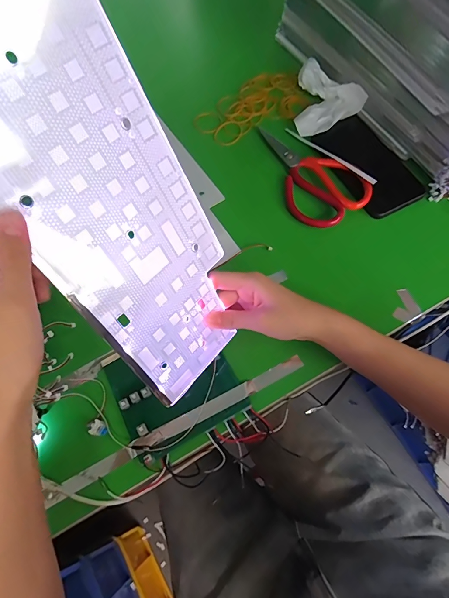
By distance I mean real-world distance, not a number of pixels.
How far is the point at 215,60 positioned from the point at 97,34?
1.189m

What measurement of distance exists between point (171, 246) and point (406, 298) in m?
0.273

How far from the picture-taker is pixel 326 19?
47.4 centimetres

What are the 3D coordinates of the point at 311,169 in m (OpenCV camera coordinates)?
(0.114, -0.171, 0.462)

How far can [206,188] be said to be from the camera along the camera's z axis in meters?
0.474

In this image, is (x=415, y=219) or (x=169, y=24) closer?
(x=415, y=219)

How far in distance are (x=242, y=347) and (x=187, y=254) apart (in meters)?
0.152

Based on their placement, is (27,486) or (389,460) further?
(389,460)

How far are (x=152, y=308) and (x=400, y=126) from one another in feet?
1.319

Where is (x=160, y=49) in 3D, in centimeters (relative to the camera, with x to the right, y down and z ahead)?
(-22.7, -88.5, 124.5)

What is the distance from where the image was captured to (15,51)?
18.7 cm

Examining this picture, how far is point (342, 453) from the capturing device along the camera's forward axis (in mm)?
472

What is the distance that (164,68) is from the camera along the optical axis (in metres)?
1.296

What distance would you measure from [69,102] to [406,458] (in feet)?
3.628

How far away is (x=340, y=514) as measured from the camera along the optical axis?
0.421 m

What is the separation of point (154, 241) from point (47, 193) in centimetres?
8.0

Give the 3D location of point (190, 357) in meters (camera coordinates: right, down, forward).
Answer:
(-0.031, 0.054, 0.325)

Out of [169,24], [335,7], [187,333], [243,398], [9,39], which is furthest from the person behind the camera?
[169,24]

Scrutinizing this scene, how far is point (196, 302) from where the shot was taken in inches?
12.29

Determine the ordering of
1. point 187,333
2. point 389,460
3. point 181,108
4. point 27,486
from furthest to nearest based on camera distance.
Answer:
point 181,108
point 389,460
point 187,333
point 27,486

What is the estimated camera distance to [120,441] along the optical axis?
1.125 feet

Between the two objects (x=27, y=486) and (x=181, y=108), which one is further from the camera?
(x=181, y=108)

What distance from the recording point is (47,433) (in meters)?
0.349
